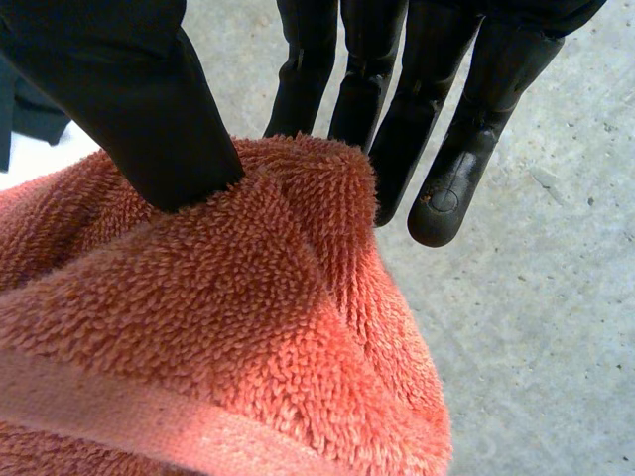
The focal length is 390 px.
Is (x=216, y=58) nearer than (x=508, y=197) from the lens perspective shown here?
No

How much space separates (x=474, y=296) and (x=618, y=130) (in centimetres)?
32.6

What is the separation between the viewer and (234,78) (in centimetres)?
75.6

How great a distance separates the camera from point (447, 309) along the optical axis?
63.8 centimetres

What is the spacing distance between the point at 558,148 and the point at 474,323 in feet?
0.99

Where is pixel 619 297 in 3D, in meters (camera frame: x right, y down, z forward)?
(0.453, 0.092, 0.573)

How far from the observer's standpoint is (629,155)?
57.4 centimetres

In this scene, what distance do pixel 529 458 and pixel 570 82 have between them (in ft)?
1.92

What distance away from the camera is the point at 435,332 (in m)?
0.64

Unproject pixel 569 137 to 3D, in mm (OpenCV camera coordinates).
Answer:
(393, -150, 597)

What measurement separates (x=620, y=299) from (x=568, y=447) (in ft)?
0.78

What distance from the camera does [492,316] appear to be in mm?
619

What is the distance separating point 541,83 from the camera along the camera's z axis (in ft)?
2.00

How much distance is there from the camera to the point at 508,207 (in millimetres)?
618

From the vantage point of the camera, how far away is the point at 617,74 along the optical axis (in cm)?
58.1

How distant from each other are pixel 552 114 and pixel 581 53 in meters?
0.10

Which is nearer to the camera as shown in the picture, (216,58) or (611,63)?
(611,63)

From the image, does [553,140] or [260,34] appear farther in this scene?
[260,34]

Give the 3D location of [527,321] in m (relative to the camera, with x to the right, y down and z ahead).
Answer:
(0.333, 0.136, 0.606)

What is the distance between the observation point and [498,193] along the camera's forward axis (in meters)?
0.62

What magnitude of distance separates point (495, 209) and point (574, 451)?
1.257ft
